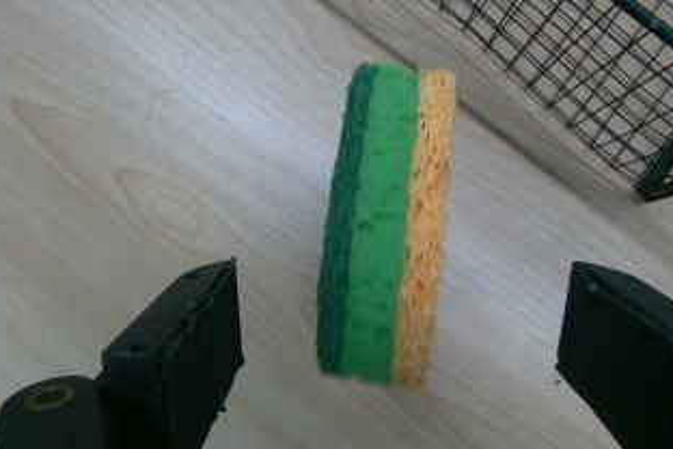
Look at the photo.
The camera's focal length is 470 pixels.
object length the sponge - 3.0 in
width (the sponge) - 1.0 in
depth reading for the sponge - 4.0 in
